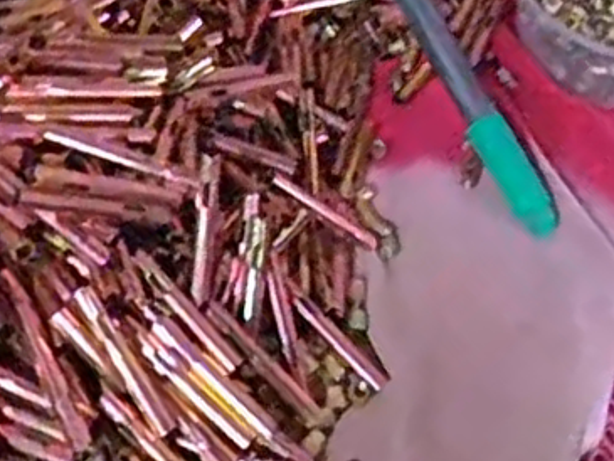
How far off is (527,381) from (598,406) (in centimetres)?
4.6

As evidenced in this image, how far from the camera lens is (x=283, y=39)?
0.71 meters

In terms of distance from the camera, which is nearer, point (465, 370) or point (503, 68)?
point (465, 370)

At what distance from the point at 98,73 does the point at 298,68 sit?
179mm

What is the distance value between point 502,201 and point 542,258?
0.05m

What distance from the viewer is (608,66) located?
26.48 inches

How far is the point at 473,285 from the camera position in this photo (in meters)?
0.63

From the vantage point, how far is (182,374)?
0.53m

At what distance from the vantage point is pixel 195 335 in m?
0.54

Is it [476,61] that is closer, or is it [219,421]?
[219,421]

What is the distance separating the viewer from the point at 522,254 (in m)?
0.64

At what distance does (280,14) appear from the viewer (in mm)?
742

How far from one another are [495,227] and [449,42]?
0.13 m

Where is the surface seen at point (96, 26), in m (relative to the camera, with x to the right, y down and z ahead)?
(-0.125, -0.122, 0.599)

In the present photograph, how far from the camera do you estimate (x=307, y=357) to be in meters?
0.57

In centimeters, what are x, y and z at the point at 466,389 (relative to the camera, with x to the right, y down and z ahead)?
(9.5, 9.4, 59.4)

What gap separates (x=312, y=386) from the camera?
56.9cm

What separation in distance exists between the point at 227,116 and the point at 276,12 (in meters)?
0.16

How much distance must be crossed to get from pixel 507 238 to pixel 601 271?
0.06 m

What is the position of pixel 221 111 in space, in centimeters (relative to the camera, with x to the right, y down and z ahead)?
(-5.3, -7.4, 61.9)

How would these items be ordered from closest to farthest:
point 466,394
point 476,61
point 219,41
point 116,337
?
point 116,337
point 466,394
point 219,41
point 476,61

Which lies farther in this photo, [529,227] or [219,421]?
[529,227]

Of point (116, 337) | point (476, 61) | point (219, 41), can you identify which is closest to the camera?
point (116, 337)
